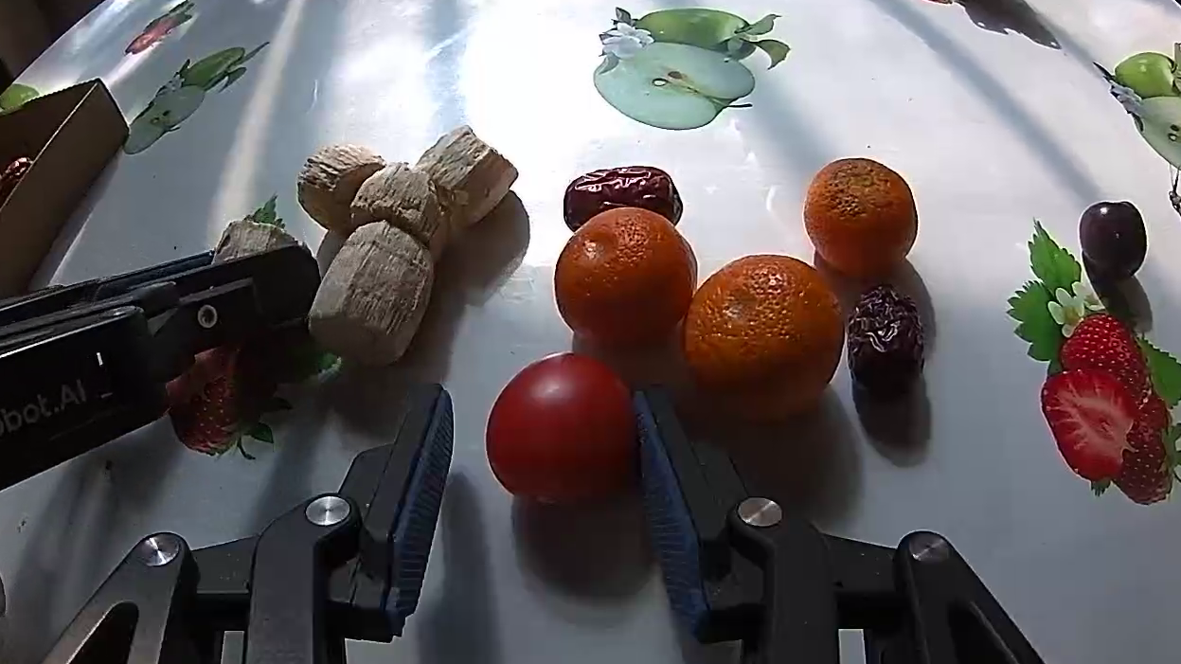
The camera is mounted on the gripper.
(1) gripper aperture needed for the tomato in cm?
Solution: About 3.0 centimeters.
